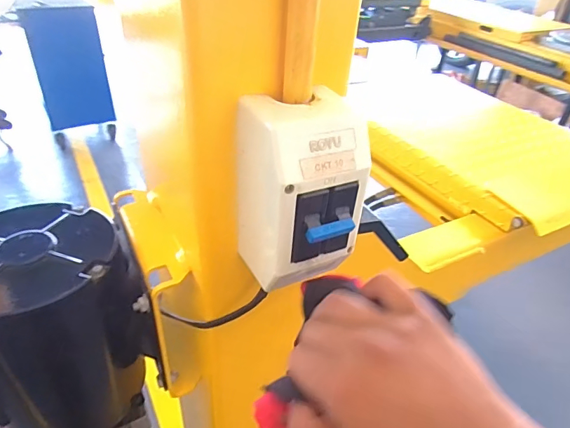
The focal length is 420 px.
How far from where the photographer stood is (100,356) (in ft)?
1.629

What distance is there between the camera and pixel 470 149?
0.991 m

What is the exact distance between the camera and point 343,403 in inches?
8.75

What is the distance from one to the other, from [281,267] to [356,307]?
64mm

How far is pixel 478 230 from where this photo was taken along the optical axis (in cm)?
83.4

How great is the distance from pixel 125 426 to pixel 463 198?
2.373 feet

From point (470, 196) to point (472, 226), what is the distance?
6.4 centimetres

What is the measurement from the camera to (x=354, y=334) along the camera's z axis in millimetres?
241

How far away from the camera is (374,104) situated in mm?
1174

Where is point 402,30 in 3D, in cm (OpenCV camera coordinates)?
(69.8, -109.1, 250.0)

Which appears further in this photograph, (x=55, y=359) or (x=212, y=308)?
(x=55, y=359)

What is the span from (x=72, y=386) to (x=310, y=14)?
0.468 meters

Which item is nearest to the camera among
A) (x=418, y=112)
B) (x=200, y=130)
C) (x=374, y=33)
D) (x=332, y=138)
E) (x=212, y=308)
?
(x=332, y=138)

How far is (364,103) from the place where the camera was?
45.41 inches

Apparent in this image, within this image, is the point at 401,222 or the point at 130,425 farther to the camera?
the point at 401,222

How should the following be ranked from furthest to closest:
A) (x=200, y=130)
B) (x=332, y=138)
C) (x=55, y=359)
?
1. (x=55, y=359)
2. (x=200, y=130)
3. (x=332, y=138)

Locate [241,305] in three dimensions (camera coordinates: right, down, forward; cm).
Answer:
(-4.0, 8.5, 39.4)

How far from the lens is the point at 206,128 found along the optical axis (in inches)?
11.84

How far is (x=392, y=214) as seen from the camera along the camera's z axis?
3.454 feet

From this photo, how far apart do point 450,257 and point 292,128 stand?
59.6cm

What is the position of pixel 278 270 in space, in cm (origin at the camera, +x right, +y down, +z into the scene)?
(-0.4, 4.0, 30.1)

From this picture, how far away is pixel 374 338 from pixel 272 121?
0.140m

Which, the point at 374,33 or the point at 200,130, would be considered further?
the point at 374,33
